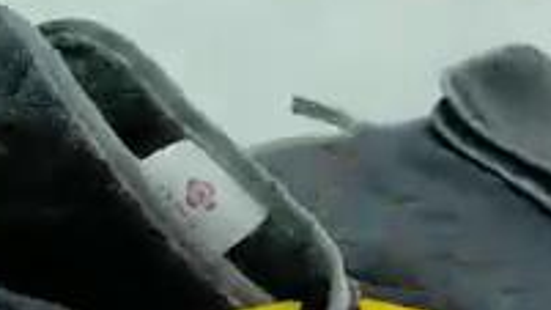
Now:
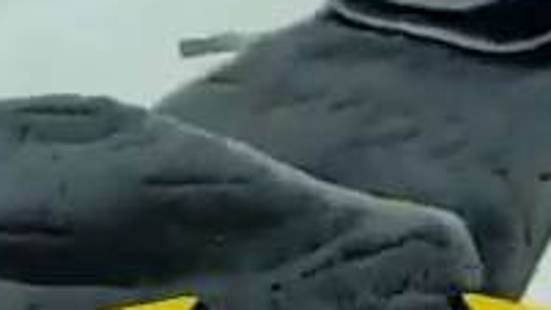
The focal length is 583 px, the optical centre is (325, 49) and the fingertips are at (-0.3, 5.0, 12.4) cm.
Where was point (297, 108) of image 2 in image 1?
[392, 205]
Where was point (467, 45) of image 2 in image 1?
[548, 205]
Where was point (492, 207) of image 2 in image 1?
out of view
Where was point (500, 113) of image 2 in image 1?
out of view
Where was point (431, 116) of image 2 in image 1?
[506, 255]
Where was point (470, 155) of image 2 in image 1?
[533, 298]
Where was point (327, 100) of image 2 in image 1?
[419, 207]
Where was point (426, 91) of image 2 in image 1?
[505, 232]
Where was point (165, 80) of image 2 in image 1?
[271, 128]
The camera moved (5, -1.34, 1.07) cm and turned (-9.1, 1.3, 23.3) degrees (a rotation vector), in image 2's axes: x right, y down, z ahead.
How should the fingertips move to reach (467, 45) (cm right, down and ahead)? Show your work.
In image 1: (548, 205)
Lens distortion: too large to triangulate
Depth by eye ≈ 25.3 cm
Right of the camera = (x - centre x) * depth / focal length = (467 - 325) * 25.3 / 583 = 6.2 cm
Down from the camera = (y - centre y) * depth / focal length = (45 - 49) * 25.3 / 583 = -0.2 cm
Offset = (right, down, depth) - fingertips = (6.2, -0.2, 25.3) - (-0.3, 5.0, 12.4) = (6.5, -5.2, 12.9) cm
Between the fingers? no
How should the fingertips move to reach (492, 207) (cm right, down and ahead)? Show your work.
In image 1: out of view, so can't triangulate
Depth by eye ≈ 16.8 cm
Right of the camera ≈ 5.1 cm
Down from the camera ≈ 4.8 cm
Offset = (right, down, depth) - fingertips = (5.1, 4.8, 16.8) - (-0.3, 5.0, 12.4) = (5.4, -0.2, 4.4) cm
Between the fingers? no
